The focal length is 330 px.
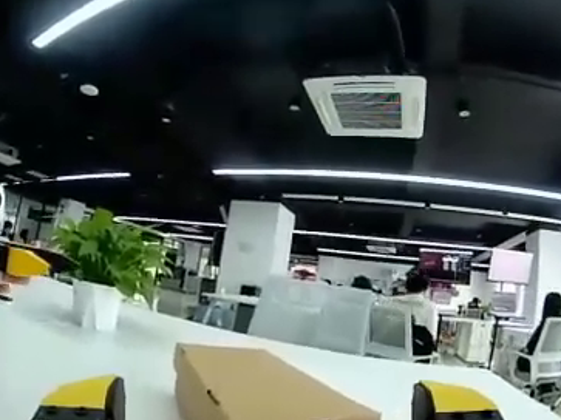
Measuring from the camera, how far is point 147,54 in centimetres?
249.4

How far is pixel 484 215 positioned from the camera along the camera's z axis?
4802mm

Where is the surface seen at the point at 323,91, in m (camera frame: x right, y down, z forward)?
(0.354, -0.950, 2.478)

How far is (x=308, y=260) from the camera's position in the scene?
5.58 m

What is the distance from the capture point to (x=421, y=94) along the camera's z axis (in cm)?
225.0

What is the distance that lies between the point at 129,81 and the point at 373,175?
3.09m

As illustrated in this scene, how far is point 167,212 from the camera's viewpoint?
532.7cm

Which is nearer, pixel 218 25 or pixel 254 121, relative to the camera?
pixel 218 25

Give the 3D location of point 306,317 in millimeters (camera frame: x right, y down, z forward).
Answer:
(104, 409, 1195)

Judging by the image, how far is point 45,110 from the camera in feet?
10.57

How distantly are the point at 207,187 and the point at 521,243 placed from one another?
5912mm

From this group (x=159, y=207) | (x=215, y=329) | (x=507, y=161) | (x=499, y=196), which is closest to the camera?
(x=215, y=329)

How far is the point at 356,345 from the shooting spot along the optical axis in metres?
1.09

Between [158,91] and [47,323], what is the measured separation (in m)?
2.90

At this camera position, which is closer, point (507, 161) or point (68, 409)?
point (68, 409)

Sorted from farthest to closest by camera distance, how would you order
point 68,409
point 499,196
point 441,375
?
point 499,196, point 441,375, point 68,409

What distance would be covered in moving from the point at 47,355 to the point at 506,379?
343.2 cm

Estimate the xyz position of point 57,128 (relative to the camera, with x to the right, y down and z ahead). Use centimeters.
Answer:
(-304.4, -120.5, 364.5)

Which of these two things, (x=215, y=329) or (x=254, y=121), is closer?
(x=215, y=329)

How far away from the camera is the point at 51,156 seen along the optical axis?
4412 mm

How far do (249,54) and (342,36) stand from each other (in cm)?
78.3

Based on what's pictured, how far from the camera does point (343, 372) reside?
0.76m

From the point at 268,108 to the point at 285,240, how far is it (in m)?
2.81
